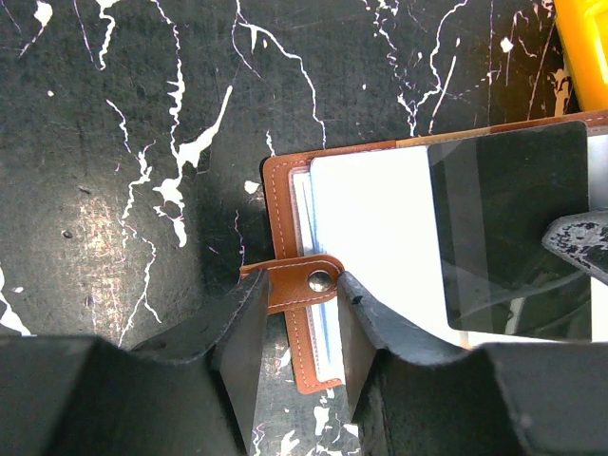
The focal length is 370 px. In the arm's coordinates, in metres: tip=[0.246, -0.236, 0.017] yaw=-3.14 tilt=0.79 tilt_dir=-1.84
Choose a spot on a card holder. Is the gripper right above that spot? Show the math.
Card holder: pixel (277, 173)
Where the gripper would land: (300, 279)
Offset right in the picture ≈ -0.009 m
Offset up in the picture ≈ 0.042 m
Picture right, in the arm's axes = (cos(yaw), sin(yaw)) = (cos(-3.14), sin(-3.14)) = (-1.000, -0.002)
Picture up, in the arm's axes = (-sin(yaw), cos(yaw)) = (0.002, -1.000)
Move = offset right * picture right + offset up * picture up = -0.009 * (-1.000, -0.002) + 0.042 * (0.002, -1.000) = (0.009, -0.042) m
Target = tip + move = (0.246, -0.236) + (0.009, -0.042) = (0.255, -0.278) m
Distance to move = sqrt(0.009^2 + (-0.042)^2) = 0.043 m
Lined up (within 0.02 m)? 0.043 >= 0.02, so no
